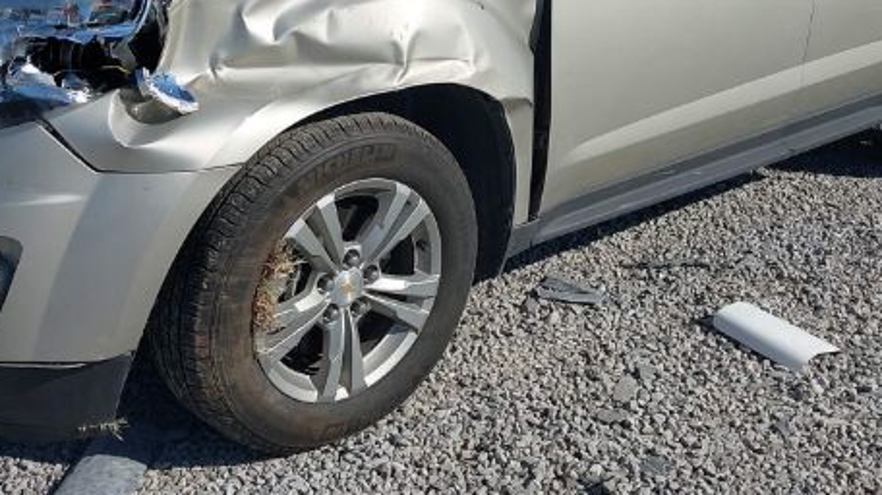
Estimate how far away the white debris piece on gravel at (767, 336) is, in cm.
379.9
